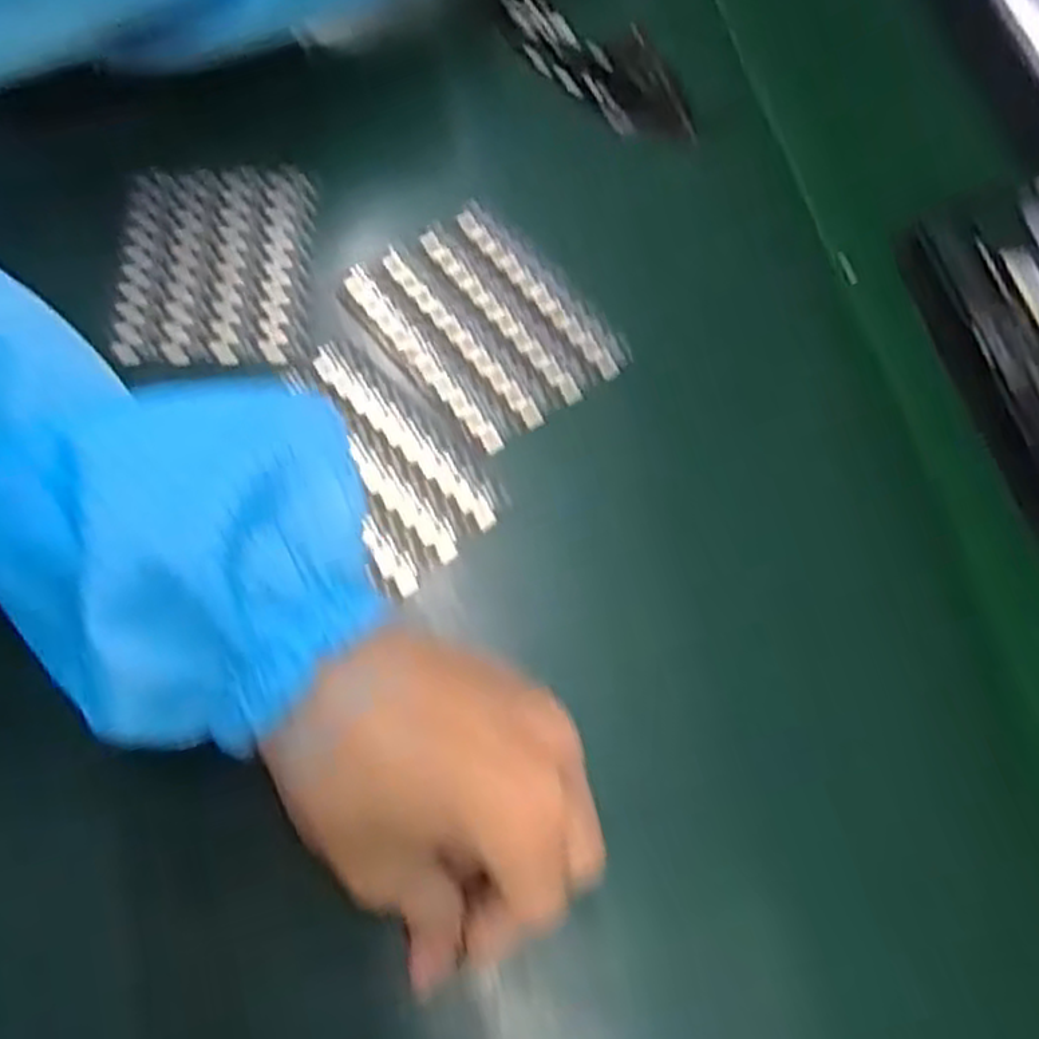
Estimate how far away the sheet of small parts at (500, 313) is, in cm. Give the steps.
Edges: (390, 245), (551, 414)
Physical size ≈ 9.8 cm
Apparent size = √((551 − 390)² + (414 − 245)²) = 233 px
Focal length ≈ 990 px
Depth = focal length × physical size / apparent size = 990 × 9.8 / 233 = 41.6 cm
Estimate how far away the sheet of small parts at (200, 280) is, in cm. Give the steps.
Edges: (117, 269), (308, 269)
Physical size ≈ 8.3 cm
Apparent size = 308 − 117 = 191 px
Depth = focal length × physical size / apparent size = 990 × 8.3 / 191 = 43.0 cm
